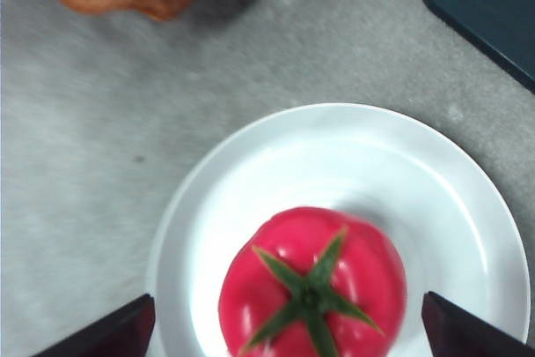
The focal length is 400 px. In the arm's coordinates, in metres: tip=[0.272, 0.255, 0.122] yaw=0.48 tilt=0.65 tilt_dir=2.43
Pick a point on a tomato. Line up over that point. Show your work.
Tomato: at (314, 300)
Going straight down, the gripper lands at: (308, 305)
Gap right in the image ≈ 0.002 m
Gap up in the image ≈ 0.001 m
Image right, in the arm's axes = (cos(yaw), sin(yaw)) = (cos(0.48), sin(0.48)) = (0.887, 0.462)
Image up, in the arm's axes = (-sin(yaw), cos(yaw)) = (-0.462, 0.887)
Move = gap right × image right + gap up × image up = 0.002 × (0.887, 0.462) + 0.001 × (-0.462, 0.887) = (0.001, 0.002) m
Goal = tip + move = (0.272, 0.255) + (0.001, 0.002) = (0.273, 0.257) m
Distance to move = √(0.001² + 0.002²) = 0.002 m
Lined up before moving (within 0.02 m)? 0.002 < 0.02, so yes
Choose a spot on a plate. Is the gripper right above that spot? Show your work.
Plate: at (210, 229)
Going straight down, the gripper lands at: (308, 305)
Gap right in the image ≈ -0.071 m
Gap up in the image ≈ 0.041 m
Image right, in the arm's axes = (cos(yaw), sin(yaw)) = (cos(0.48), sin(0.48)) = (0.887, 0.462)
Image up, in the arm's axes = (-sin(yaw), cos(yaw)) = (-0.462, 0.887)
Move = gap right × image right + gap up × image up = -0.071 × (0.887, 0.462) + 0.041 × (-0.462, 0.887) = (-0.082, 0.004) m
Goal = tip + move = (0.272, 0.255) + (-0.082, 0.004) = (0.190, 0.259) m
Distance to move = √((-0.082)² + 0.004²) = 0.082 m
Lined up (within 0.02 m)? 0.082 ≥ 0.02, so no
